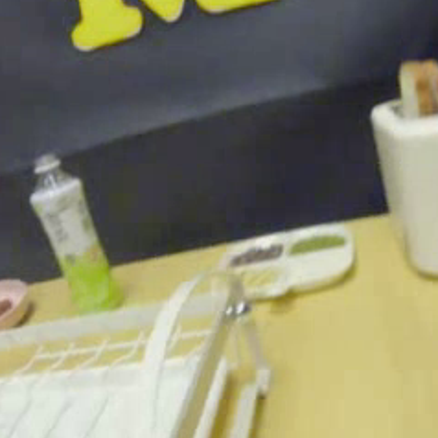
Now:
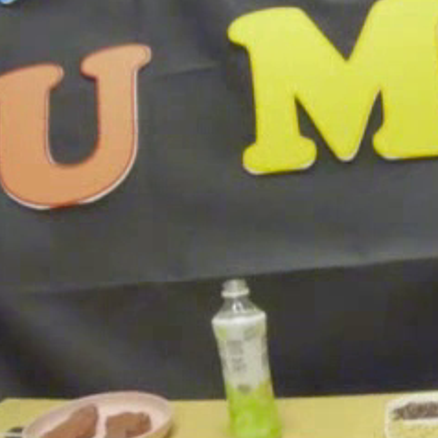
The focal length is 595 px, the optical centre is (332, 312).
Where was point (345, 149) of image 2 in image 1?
[169, 11]
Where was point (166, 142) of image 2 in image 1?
[0, 40]
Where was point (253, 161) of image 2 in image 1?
[81, 38]
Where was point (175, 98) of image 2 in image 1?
out of view
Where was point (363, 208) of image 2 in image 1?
[196, 64]
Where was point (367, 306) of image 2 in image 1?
[210, 161]
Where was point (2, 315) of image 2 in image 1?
out of view
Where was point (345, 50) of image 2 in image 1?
out of view
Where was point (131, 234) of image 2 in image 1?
out of view
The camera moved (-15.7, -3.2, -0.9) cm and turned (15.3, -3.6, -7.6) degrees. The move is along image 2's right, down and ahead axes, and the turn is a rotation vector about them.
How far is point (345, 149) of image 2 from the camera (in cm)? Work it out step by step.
Same point in image 1: (169, 11)
Lens distortion: too large to triangulate
Estimated depth ≈ 86.2 cm
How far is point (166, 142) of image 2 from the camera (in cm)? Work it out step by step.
Same point in image 1: (0, 40)
Lens distortion: too large to triangulate
Estimated depth ≈ 86.6 cm
